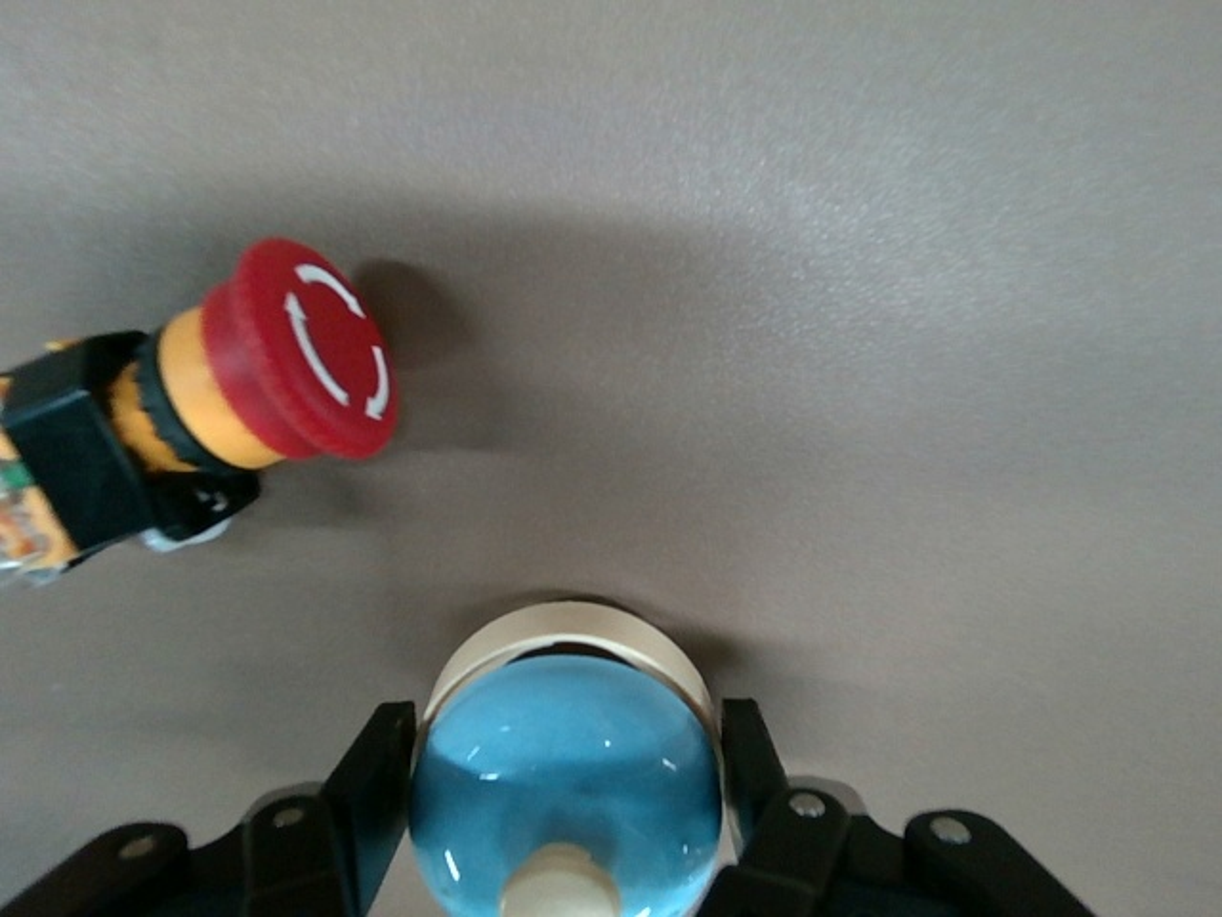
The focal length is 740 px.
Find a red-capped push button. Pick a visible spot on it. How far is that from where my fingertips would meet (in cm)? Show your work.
Where the fingertips would meet: at (566, 730), depth ≈ 16.4 cm
Red-capped push button: at (294, 348), depth ≈ 10.9 cm
Ahead = object depth - fingertip depth = 10.9 - 16.4 = -5.5 cm
Right of the fingertips ≈ -3.7 cm
Down from the fingertips ≈ -7.7 cm
Total distance = √(ahead² + right² + down²) = √((-5.5)² + (-3.7)² + (-7.7)²) = 10.2 cm
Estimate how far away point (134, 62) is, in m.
0.129
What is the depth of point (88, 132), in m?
0.132
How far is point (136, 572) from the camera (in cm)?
15.5
